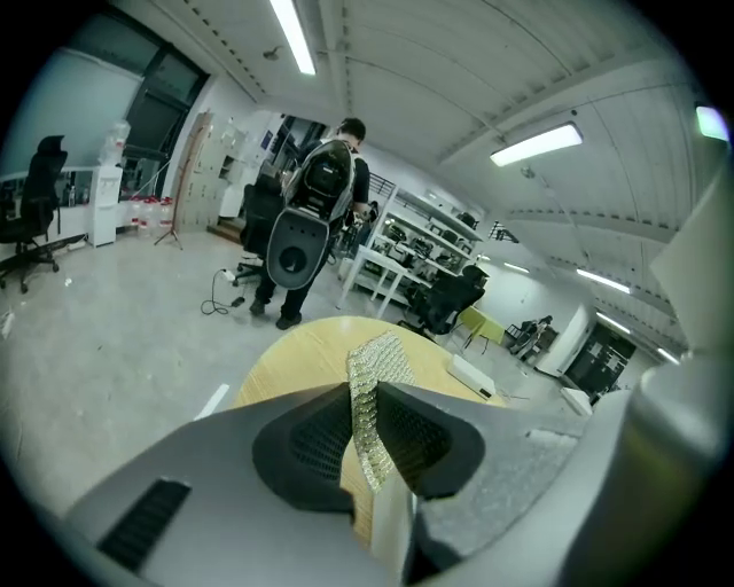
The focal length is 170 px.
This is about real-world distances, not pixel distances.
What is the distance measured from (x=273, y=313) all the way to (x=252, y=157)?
149.49 inches

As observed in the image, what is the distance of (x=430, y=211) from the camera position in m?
2.773

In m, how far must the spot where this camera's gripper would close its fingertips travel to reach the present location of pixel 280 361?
0.179

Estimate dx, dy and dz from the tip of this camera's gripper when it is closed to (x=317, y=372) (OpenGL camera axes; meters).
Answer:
(-0.080, -0.060, -0.132)

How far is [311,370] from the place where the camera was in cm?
24.0

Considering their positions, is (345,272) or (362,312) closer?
(362,312)

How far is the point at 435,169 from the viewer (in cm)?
281.7

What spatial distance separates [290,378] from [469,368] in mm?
420

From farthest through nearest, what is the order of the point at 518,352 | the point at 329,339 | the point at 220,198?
the point at 518,352
the point at 220,198
the point at 329,339

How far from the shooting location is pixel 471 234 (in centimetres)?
275.4

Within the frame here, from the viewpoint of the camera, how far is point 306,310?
1.766m

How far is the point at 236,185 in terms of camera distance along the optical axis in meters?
2.460

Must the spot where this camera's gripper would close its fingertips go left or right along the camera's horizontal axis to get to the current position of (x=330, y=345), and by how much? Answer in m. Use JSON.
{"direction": "left", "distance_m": 0.071}

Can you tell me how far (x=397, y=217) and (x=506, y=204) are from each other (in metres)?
2.500

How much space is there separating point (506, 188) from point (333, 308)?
3.554 metres

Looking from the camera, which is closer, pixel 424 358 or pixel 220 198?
pixel 424 358

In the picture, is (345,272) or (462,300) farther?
(345,272)

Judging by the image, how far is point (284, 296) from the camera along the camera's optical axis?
1.768m

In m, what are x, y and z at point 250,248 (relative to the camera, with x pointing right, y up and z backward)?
(-1.103, 0.461, -1.465)

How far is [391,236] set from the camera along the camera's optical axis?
106.26 inches

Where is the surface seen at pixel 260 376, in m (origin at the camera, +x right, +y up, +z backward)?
(-0.133, -0.103, -0.191)

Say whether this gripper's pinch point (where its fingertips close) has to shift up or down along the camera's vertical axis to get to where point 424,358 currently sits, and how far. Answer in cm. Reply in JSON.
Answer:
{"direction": "down", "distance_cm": 10.4}

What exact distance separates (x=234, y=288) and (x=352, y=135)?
1.651 meters

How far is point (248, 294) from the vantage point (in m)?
1.506

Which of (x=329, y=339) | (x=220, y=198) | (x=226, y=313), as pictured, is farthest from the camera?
(x=220, y=198)

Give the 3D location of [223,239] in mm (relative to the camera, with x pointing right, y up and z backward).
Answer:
(-2338, 939, -2315)

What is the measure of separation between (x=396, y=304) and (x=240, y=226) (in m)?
3.241
